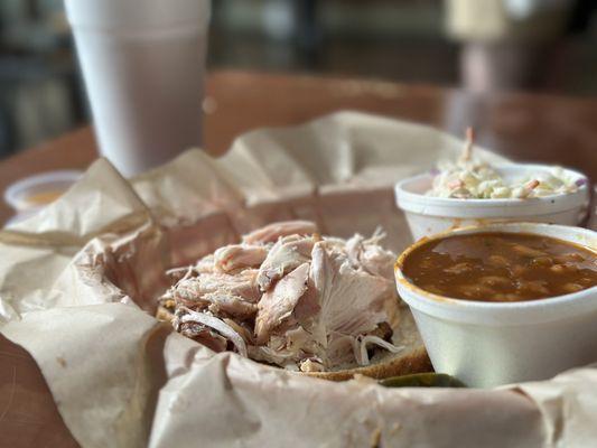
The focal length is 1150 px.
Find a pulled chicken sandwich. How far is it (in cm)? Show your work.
Location: (290, 299)
Edges: (162, 297), (398, 299)
Size in the image = sqrt((398 - 162)^2 + (299 - 297)^2) = 236 px
Physical size: about 10.5 cm
Depth = focal length * physical size / size in the image = 1150 * 10.5 / 236 = 51.2 cm
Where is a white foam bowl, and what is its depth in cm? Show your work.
Location: (487, 208)
Edges: (400, 206), (588, 199)
Size in the image = sqrt((588 - 400)^2 + (206 - 199)^2) = 188 px
Physical size: about 9.2 cm
Depth = focal length * physical size / size in the image = 1150 * 9.2 / 188 = 56.3 cm
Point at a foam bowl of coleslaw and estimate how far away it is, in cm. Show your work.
Location: (490, 195)
Edges: (395, 197), (588, 190)
Size in the image = sqrt((588 - 395)^2 + (197 - 190)^2) = 193 px
Physical size: about 9.5 cm
Depth = focal length * physical size / size in the image = 1150 * 9.5 / 193 = 56.6 cm
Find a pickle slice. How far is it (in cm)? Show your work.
Location: (422, 381)
Edges: (380, 381), (460, 381)
Size in the image = 460 - 380 = 80 px
Physical size: about 3.2 cm
Depth = focal length * physical size / size in the image = 1150 * 3.2 / 80 = 46.0 cm
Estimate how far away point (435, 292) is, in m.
0.467
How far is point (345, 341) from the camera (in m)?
0.510
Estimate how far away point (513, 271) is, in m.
0.475
